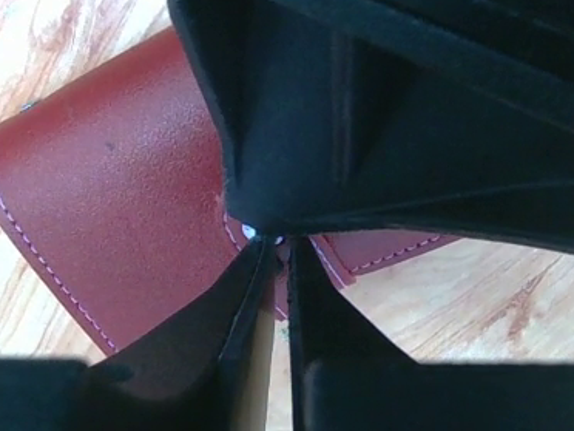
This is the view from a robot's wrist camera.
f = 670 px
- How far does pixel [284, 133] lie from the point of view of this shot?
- 10 cm.
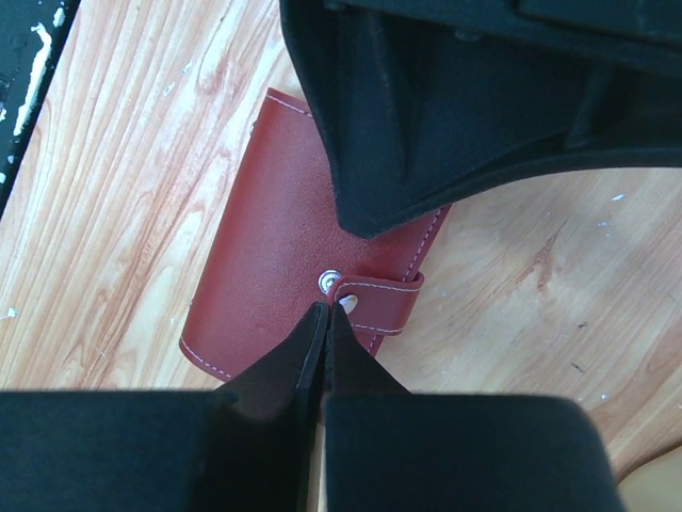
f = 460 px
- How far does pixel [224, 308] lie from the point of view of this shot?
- 17 cm.
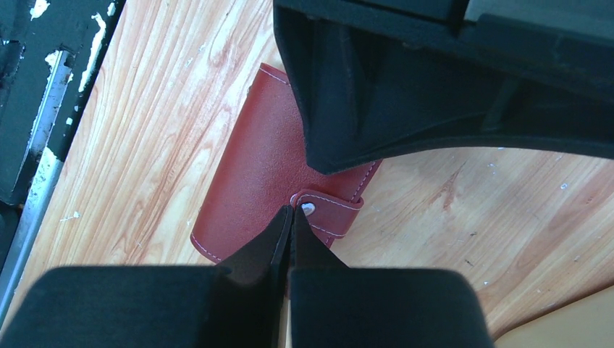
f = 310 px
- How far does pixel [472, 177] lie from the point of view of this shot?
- 17 cm.
